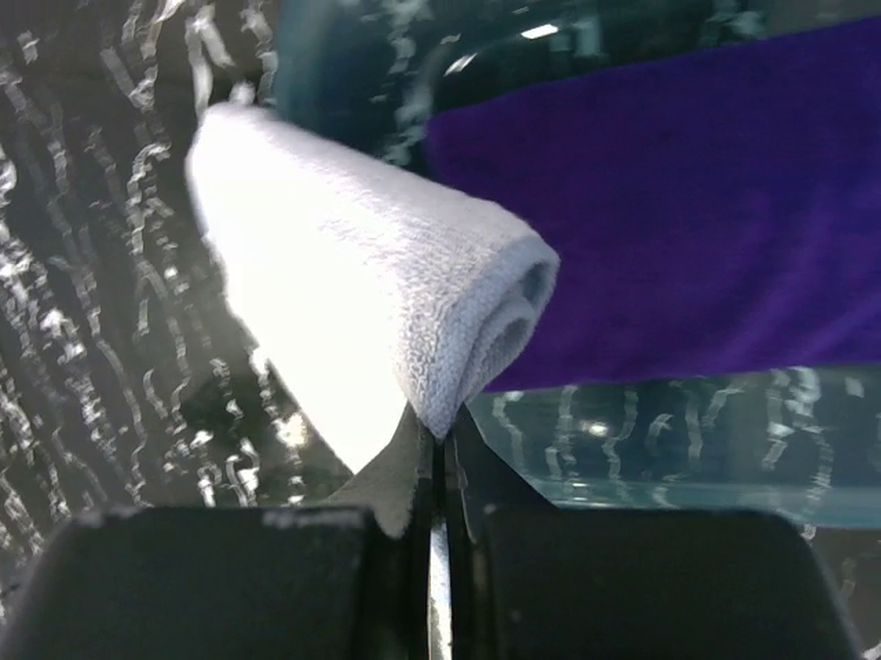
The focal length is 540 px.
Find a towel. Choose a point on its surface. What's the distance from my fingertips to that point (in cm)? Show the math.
Where the fingertips would meet: at (439, 406), depth ≈ 14.9 cm
Towel: at (702, 186), depth ≈ 22.7 cm
Forward = object depth − fingertip depth = 22.7 − 14.9 = 7.8 cm
Right of the fingertips ≈ 11.1 cm
Down from the fingertips ≈ -8.3 cm
Distance = √(forward² + right² + down²) = √(7.8² + 11.1² + (-8.3)²) = 15.9 cm
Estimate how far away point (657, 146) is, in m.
0.227
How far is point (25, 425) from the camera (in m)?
0.487
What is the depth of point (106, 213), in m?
0.370
